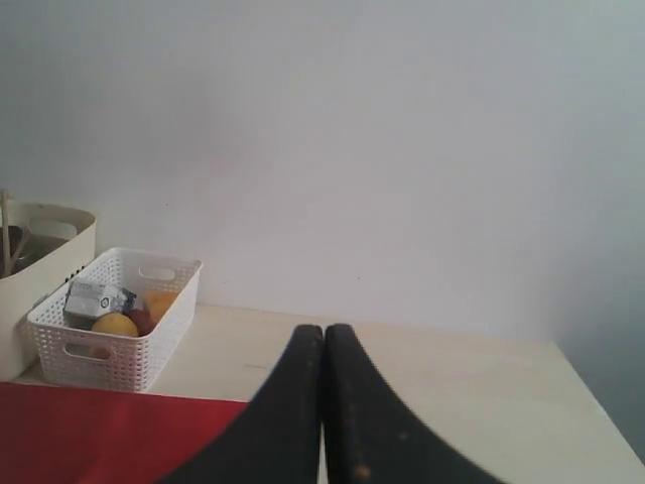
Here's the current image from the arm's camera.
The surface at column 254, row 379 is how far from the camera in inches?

25.4 inches.

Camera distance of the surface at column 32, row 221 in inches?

29.6 inches.

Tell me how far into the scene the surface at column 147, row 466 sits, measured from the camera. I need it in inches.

19.4 inches.

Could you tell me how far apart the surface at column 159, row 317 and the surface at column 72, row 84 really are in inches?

13.4 inches.

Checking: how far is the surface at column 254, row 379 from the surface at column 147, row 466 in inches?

7.0 inches.

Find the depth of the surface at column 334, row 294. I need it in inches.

31.0 inches.

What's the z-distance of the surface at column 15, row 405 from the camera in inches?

21.3 inches.

